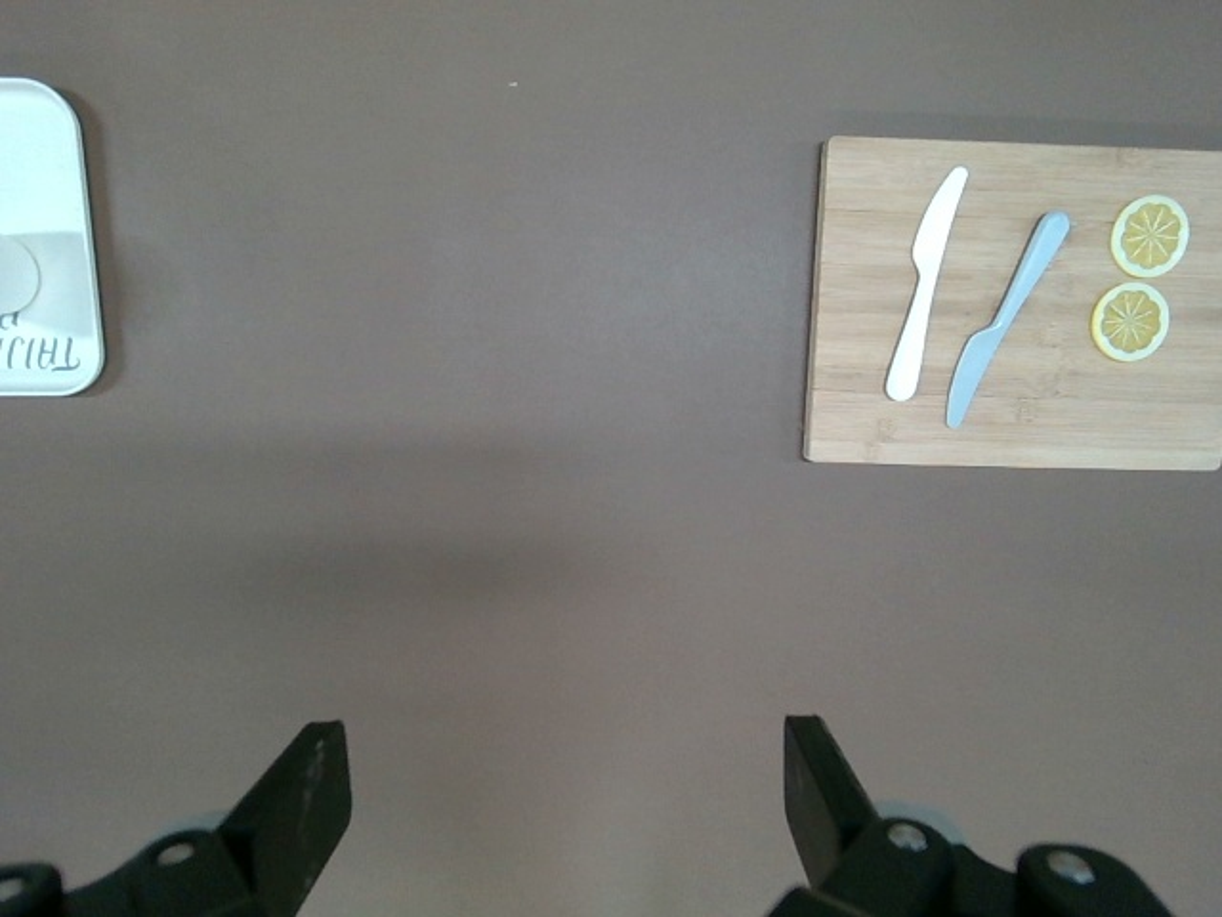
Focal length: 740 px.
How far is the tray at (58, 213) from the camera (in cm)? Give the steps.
Real span ≈ 21.7 cm
Edge pixels: (52, 88), (52, 396)
Apparent span = 396 − 88 = 308 px
Depth = focal length × real span / apparent span = 740 × 21.7 / 308 = 52.1 cm
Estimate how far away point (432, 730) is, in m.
0.603
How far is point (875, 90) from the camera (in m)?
0.537
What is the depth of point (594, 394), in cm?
56.5
